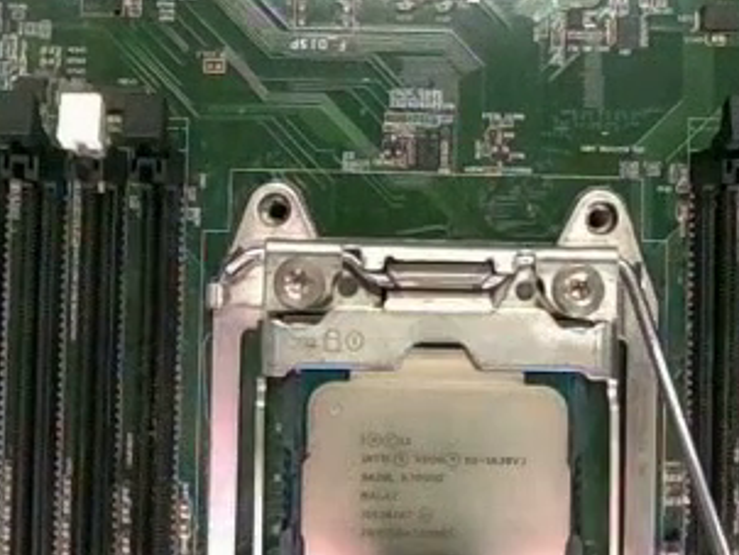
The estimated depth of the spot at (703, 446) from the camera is seventeen centimetres.
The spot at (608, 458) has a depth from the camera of seventeen centimetres.
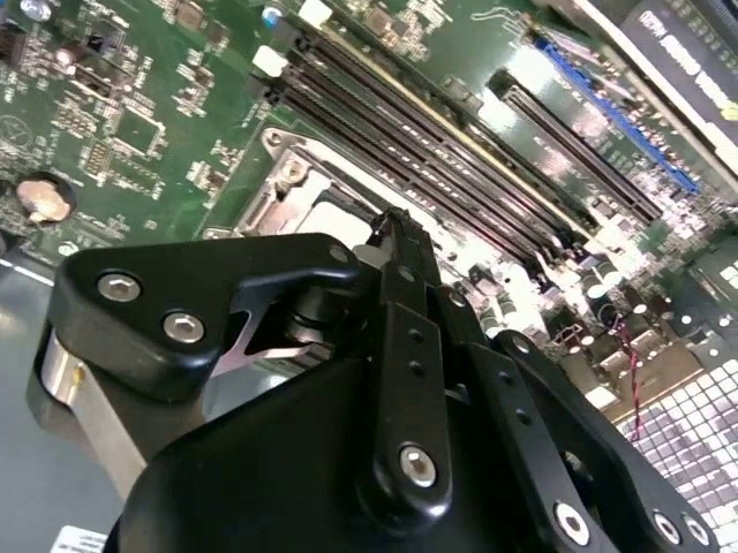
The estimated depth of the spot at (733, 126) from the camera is eleven centimetres.
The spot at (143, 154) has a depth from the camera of nineteen centimetres.
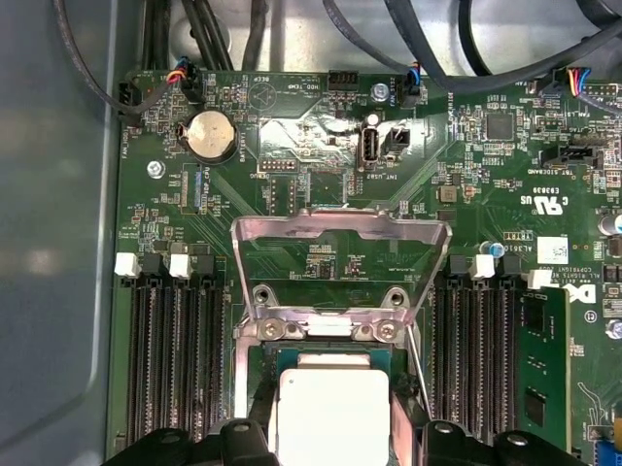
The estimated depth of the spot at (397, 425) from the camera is fourteen centimetres.
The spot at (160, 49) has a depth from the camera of eighteen centimetres.
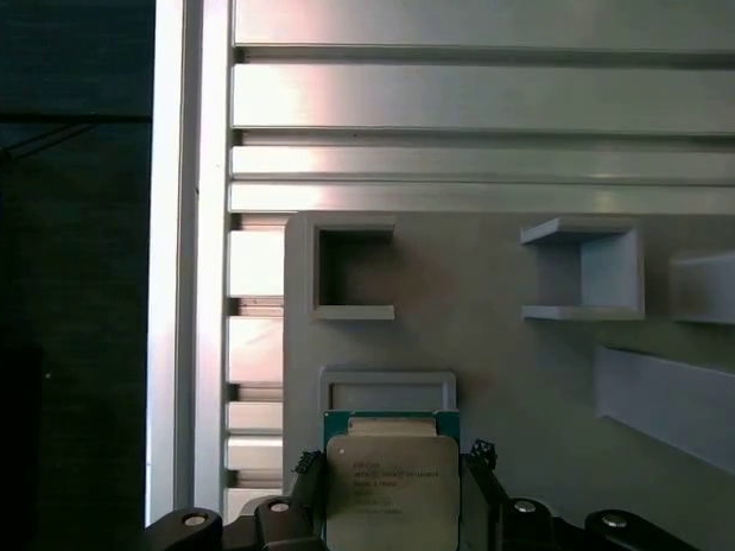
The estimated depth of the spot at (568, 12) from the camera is twenty-two centimetres.
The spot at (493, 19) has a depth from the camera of twenty-two centimetres.
